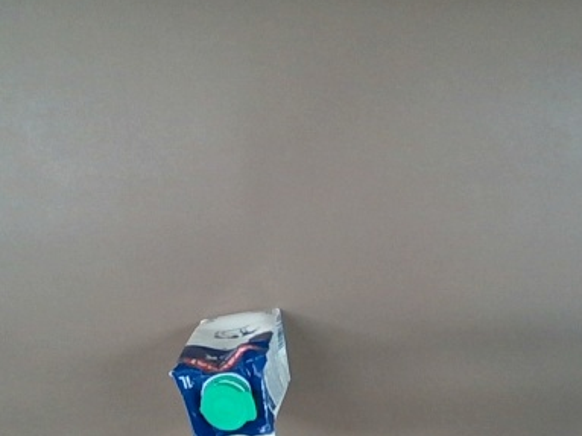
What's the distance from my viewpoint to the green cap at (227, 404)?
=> It's 35.3 cm away.
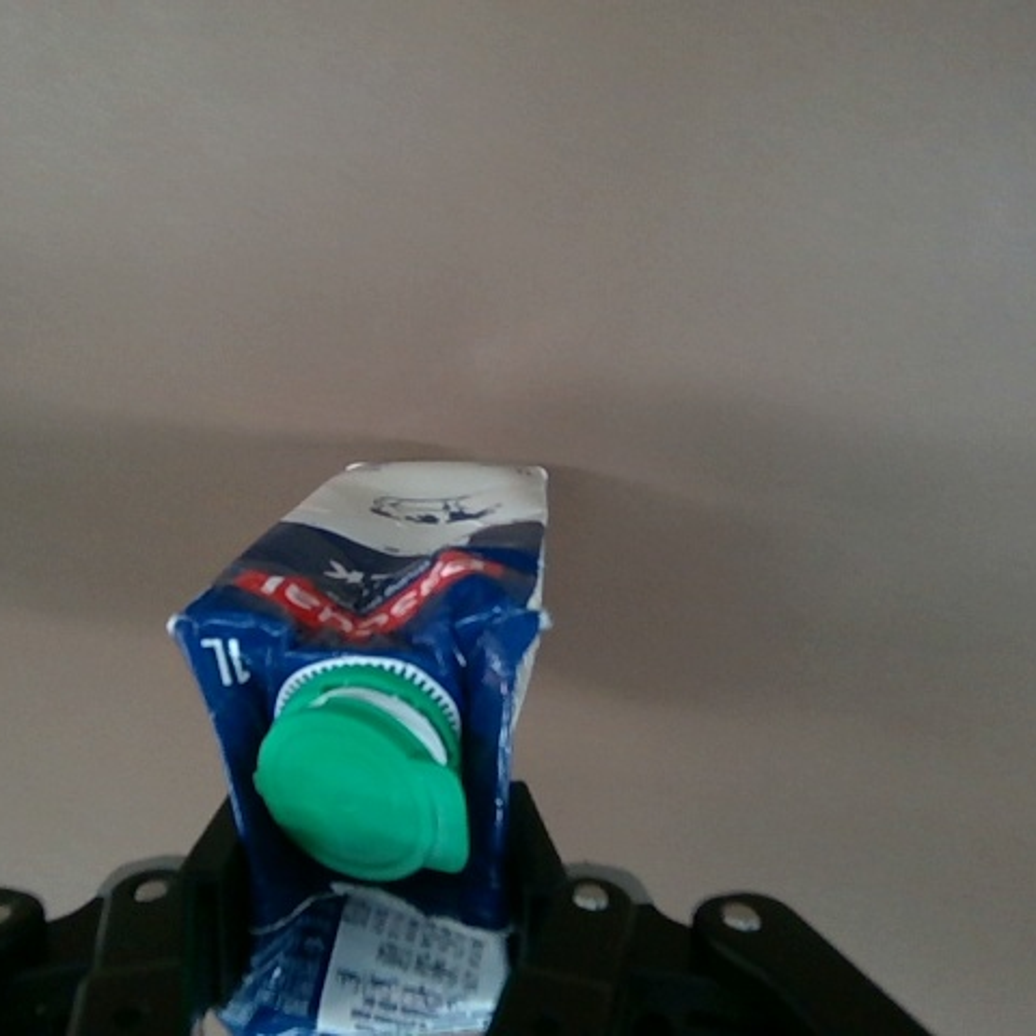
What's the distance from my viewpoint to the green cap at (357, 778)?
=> It's 12.0 cm away.
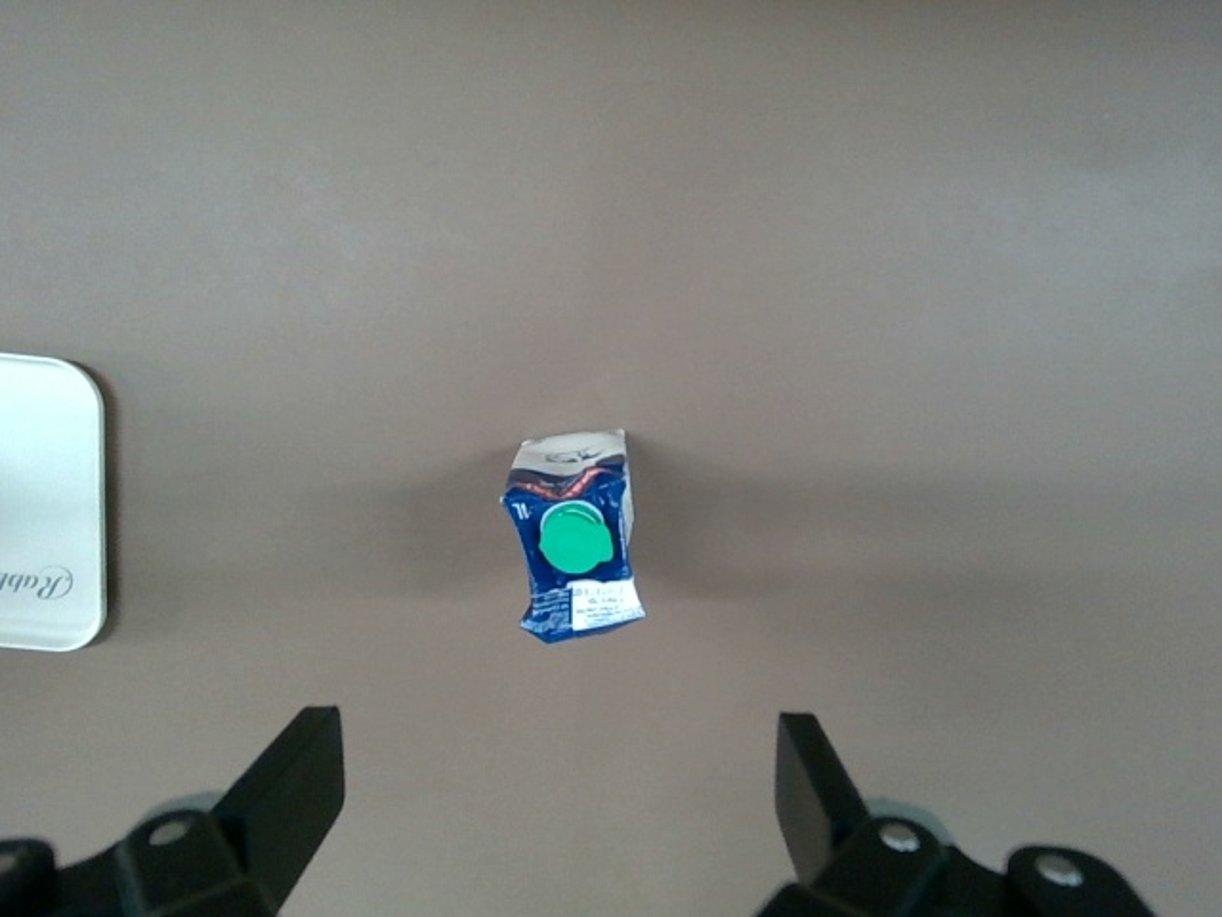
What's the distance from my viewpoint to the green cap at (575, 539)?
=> It's 34.8 cm away.
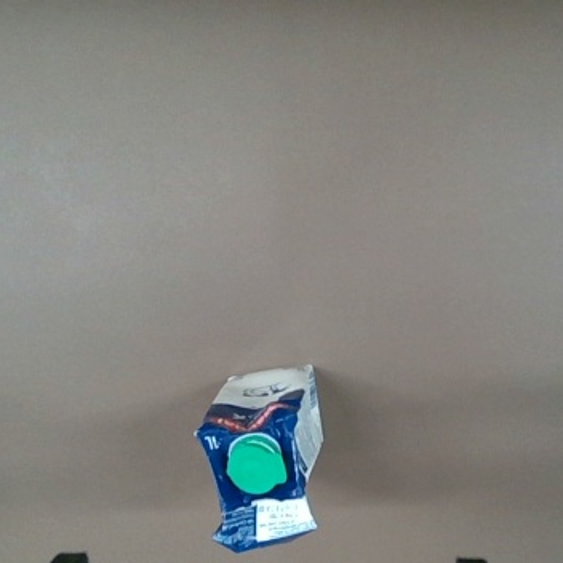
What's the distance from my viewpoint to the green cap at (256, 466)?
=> It's 34.9 cm away.
